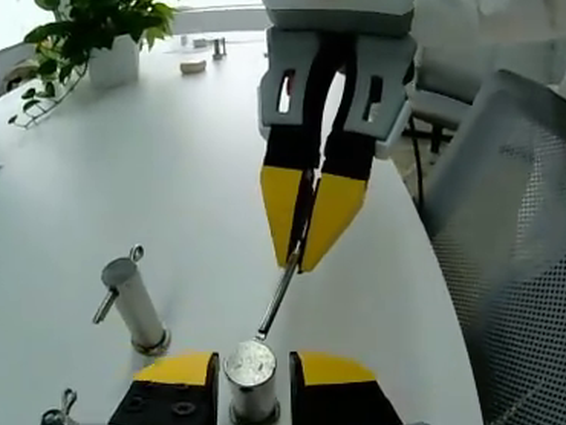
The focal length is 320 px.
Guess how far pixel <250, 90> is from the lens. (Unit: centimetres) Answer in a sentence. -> It's roughly 60.2 cm from the lens.
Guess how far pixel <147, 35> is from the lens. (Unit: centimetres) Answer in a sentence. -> It's roughly 71.9 cm from the lens.
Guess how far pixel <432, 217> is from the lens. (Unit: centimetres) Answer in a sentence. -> It's roughly 29.4 cm from the lens.
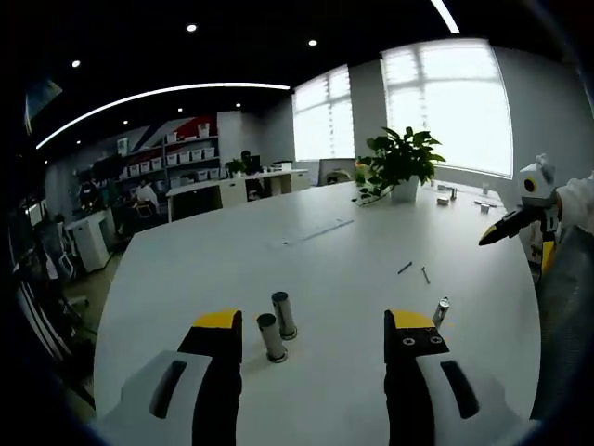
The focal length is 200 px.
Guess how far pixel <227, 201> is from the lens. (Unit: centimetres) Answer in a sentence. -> It's roughly 266.6 cm from the lens.
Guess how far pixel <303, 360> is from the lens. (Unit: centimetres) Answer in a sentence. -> It's roughly 18.6 cm from the lens.
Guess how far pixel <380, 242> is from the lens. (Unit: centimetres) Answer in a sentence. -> It's roughly 46.5 cm from the lens.
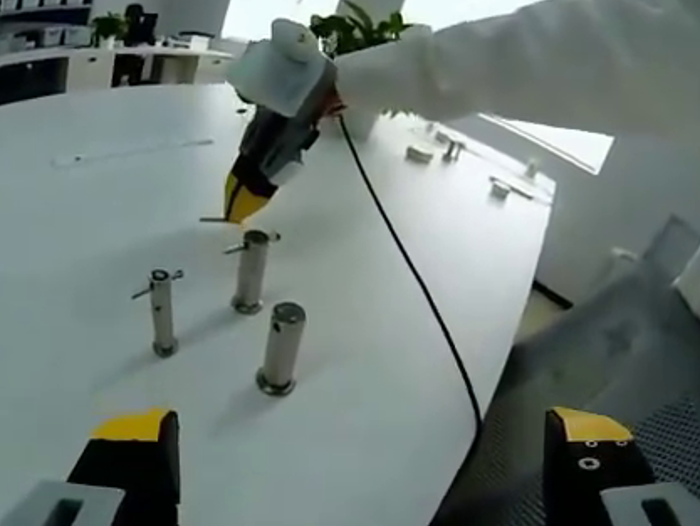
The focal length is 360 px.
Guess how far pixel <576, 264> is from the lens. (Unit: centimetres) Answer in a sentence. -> It's roughly 209.3 cm from the lens.
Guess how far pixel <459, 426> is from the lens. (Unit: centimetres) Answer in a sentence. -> It's roughly 23.8 cm from the lens.
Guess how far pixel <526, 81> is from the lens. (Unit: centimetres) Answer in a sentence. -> It's roughly 22.6 cm from the lens.
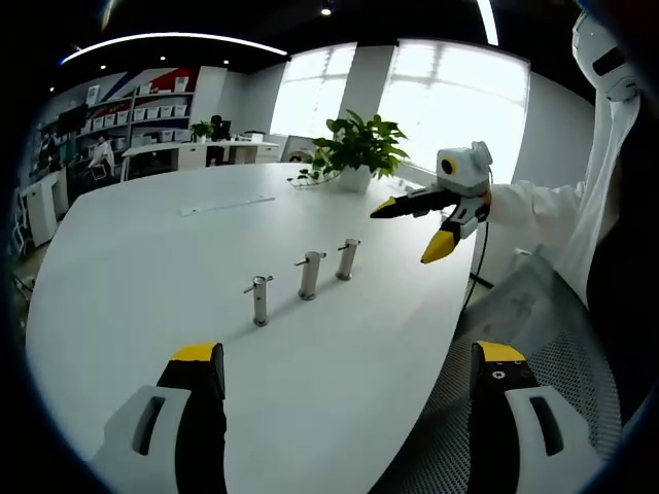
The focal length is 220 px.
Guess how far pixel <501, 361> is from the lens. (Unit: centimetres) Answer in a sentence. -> It's roughly 7.3 cm from the lens.
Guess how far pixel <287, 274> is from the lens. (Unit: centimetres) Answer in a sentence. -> It's roughly 32.9 cm from the lens.
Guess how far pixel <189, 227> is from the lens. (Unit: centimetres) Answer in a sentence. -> It's roughly 37.2 cm from the lens.
